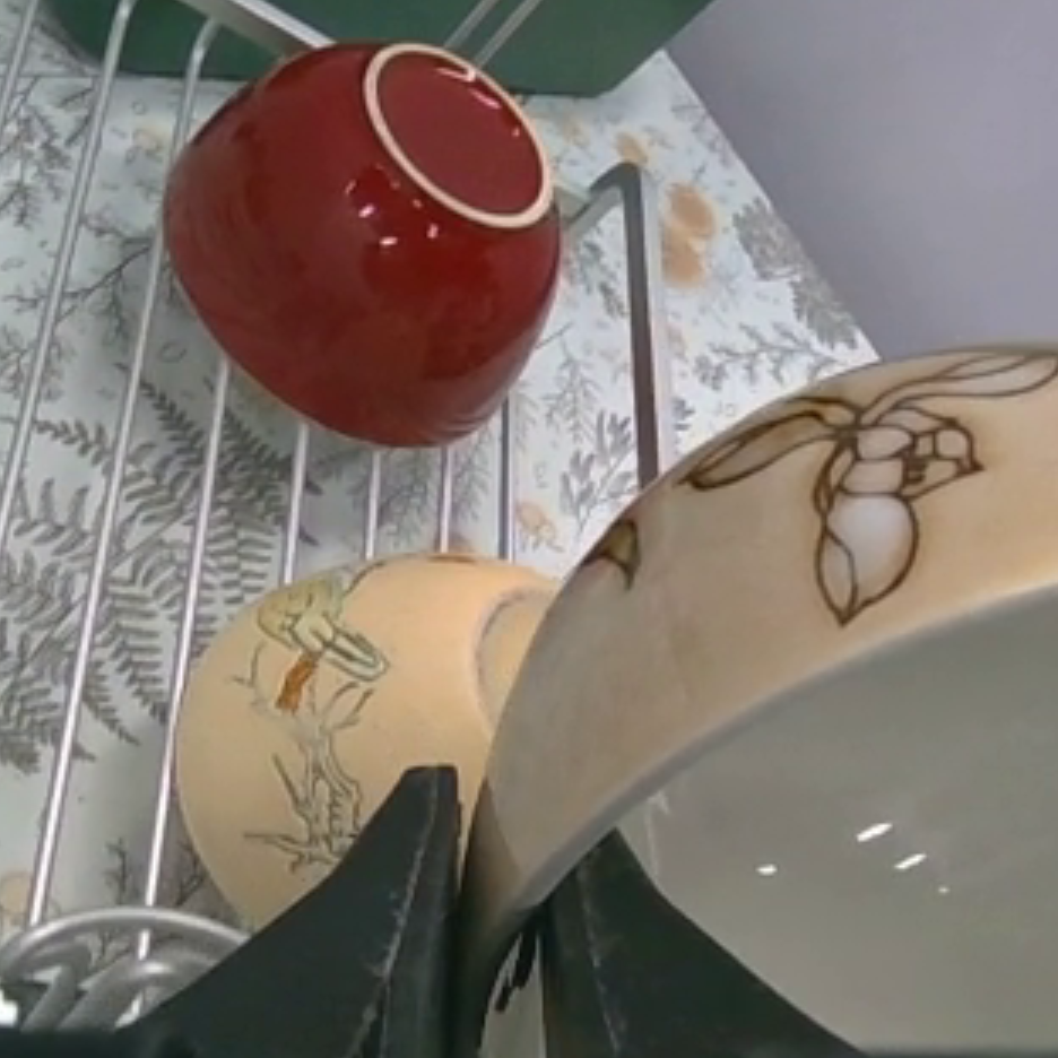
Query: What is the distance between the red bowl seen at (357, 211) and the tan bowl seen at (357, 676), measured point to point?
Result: 12.7 cm
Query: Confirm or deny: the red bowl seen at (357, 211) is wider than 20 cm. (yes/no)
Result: No
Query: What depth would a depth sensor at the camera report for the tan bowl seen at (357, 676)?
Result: 27.7 cm
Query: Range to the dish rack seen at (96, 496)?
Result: 36.7 cm
